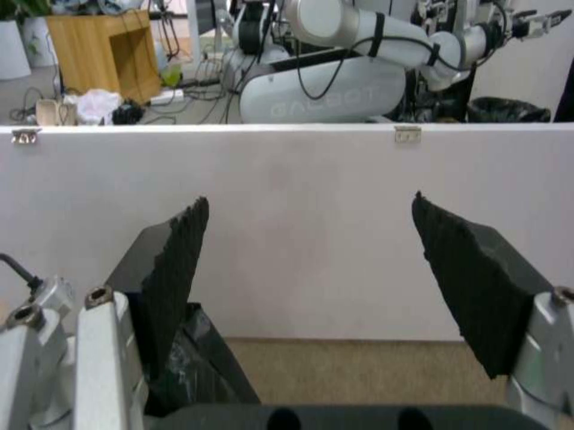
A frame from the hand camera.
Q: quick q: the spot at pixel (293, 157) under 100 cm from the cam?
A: yes
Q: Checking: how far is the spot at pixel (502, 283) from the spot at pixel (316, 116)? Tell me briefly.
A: Just about 84.3 cm.
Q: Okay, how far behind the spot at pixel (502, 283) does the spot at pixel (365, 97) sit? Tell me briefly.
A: About 80.0 cm further away.
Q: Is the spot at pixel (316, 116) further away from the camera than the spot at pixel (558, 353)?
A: yes
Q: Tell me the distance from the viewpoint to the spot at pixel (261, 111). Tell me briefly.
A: Its depth is about 89.0 cm.
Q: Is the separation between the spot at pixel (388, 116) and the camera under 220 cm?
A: yes
